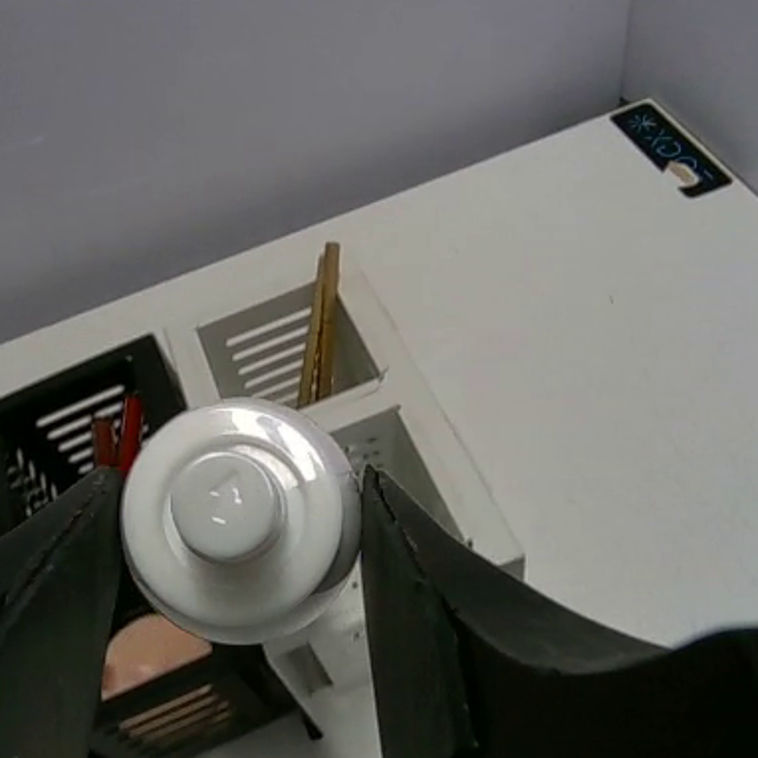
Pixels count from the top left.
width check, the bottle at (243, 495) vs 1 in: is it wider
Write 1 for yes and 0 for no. 1
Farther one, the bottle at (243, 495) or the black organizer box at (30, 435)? The black organizer box.
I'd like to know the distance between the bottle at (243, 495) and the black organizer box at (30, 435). 33.3 cm.
